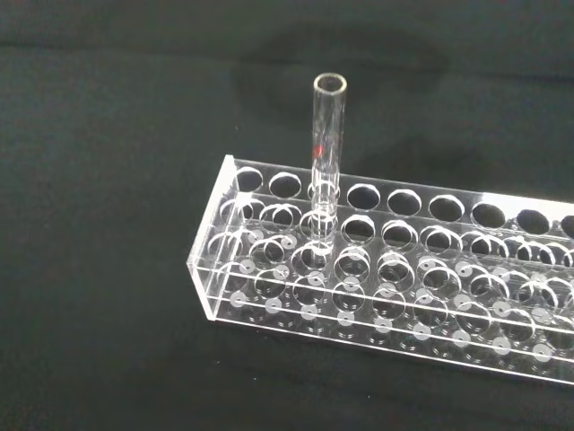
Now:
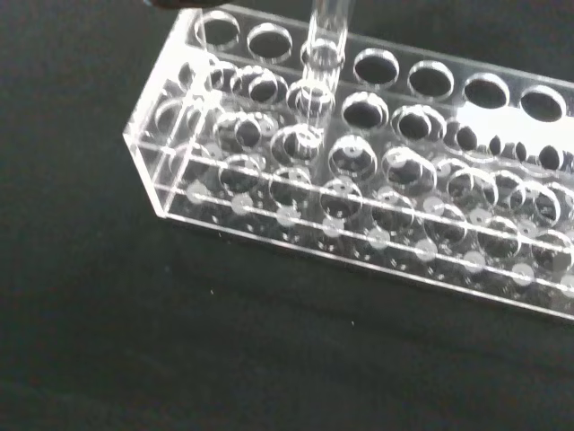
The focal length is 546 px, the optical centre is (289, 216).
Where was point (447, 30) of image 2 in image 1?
[423, 156]
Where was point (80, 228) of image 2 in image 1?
[149, 334]
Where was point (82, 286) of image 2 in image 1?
[153, 381]
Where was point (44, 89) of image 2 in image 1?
[117, 229]
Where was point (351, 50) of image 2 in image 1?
[344, 185]
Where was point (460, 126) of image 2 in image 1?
[430, 233]
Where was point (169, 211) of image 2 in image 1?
[217, 315]
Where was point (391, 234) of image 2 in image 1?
[392, 321]
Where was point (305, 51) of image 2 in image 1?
[310, 189]
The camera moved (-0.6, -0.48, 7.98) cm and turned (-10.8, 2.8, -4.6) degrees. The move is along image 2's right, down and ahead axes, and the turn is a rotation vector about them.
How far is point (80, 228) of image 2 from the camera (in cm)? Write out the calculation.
Match in image 1: (149, 334)
Lens distortion: small
Corrected for the turn = (149, 334) rotated by (10.8, -2.8, 4.6) degrees = (118, 218)
Shift in x = 118 - 80 = 38 px
Pixels from centre = 118 - 289 = -171 px
Depth = (focal length × move right - pixels from centre × move ahead) / shift = (546 × (-0.6) - (-171) × 7.98) / 38 = (-327.6 - (-1364.58)) / 38 = 1036.98 / 38 = 27.3 cm
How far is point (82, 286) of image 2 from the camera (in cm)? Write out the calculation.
Match in image 1: (153, 381)
Lens distortion: small
Corrected for the turn = (153, 381) rotated by (10.8, -2.8, 4.6) degrees = (121, 263)
Shift in x = 121 - 82 = 39 px
Pixels from centre = 121 - 289 = -168 px
Depth = (focal length × move right - pixels from centre × move ahead) / shift = (546 × (-0.6) - (-168) × 7.98) / 39 = (-327.6 - (-1340.64)) / 39 = 1013.04 / 39 = 26.0 cm
